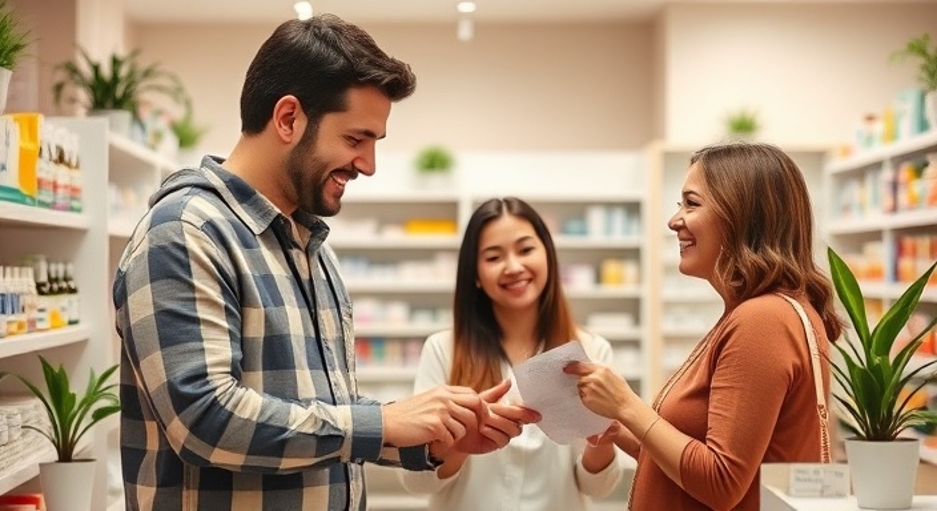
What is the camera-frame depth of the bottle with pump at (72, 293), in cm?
381.2
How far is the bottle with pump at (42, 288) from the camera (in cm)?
352.3
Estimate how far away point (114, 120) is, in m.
5.195
